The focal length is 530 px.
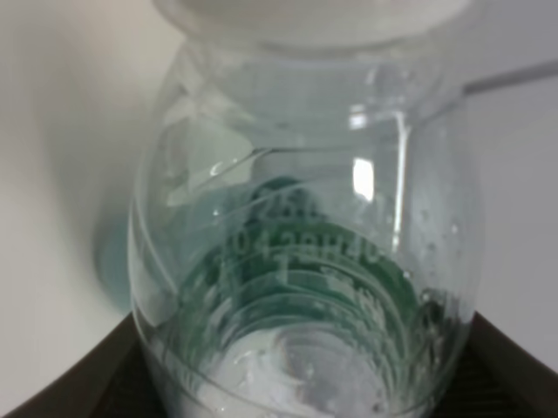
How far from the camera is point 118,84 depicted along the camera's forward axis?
0.276m

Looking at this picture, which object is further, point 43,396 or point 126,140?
point 126,140

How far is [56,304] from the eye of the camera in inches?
9.59

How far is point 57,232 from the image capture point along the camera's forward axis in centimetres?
24.7

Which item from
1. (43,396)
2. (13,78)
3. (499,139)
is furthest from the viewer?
(499,139)

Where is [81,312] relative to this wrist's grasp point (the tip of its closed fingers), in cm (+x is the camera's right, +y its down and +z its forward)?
(-9.6, 1.8, 13.0)

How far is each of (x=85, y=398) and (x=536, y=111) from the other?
314mm

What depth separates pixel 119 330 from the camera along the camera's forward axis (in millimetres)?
106

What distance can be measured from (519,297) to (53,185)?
0.991ft

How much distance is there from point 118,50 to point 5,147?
7.7 cm

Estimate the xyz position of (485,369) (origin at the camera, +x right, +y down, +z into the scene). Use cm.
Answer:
(3.9, 3.0, 10.2)

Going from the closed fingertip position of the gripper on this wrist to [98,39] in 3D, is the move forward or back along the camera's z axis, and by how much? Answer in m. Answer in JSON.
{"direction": "forward", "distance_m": 0.150}

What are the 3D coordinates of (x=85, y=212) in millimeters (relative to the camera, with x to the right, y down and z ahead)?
(-94, 2, 255)

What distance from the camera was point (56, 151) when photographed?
25.0 centimetres

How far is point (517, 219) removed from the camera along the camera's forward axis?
1.148 feet

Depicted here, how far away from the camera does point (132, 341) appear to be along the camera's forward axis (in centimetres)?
11.1

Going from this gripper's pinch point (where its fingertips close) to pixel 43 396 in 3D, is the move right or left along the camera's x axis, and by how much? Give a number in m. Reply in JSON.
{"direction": "left", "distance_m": 0.039}

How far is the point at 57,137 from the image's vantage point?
25.1 cm

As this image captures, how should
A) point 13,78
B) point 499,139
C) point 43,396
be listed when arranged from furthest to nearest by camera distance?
point 499,139 → point 13,78 → point 43,396

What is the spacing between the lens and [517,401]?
0.298 ft

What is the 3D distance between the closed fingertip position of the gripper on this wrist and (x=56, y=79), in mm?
194

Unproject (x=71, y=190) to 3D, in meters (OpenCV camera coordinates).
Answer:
(-0.099, -0.009, 0.252)

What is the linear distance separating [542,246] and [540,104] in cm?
9.4

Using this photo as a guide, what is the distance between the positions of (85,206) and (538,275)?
0.289 meters

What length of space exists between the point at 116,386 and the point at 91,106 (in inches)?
7.62

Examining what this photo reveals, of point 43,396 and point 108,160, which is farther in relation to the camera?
point 108,160
